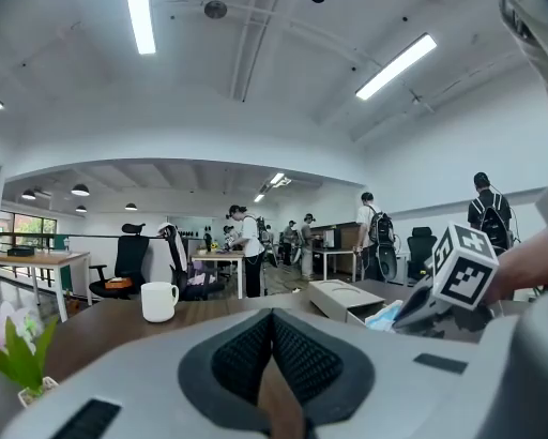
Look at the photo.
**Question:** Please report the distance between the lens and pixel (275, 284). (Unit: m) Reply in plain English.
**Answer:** Relative to the camera, pixel (275, 284) sits at a depth of 3.450 m.

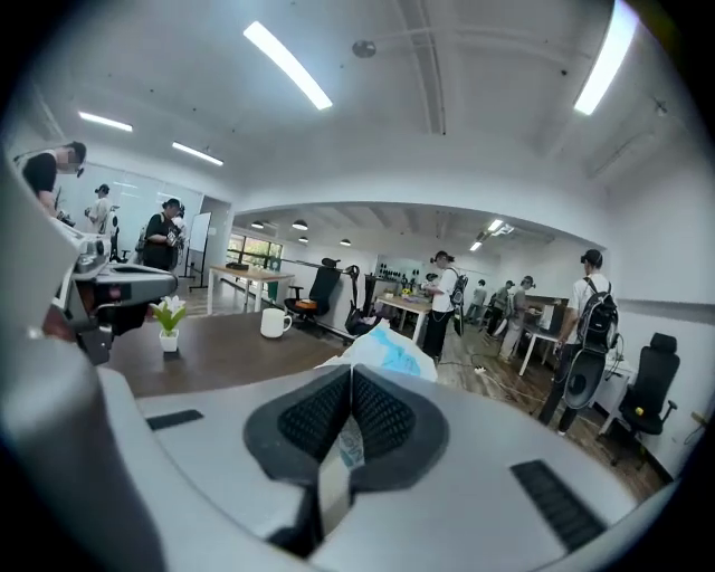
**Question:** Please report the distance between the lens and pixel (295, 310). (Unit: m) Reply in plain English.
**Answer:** Relative to the camera, pixel (295, 310) sits at a depth of 2.141 m.

